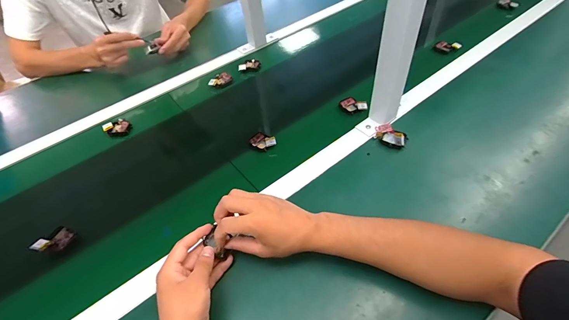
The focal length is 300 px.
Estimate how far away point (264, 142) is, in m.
0.585
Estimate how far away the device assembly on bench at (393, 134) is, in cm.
56.5
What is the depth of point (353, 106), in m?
0.641
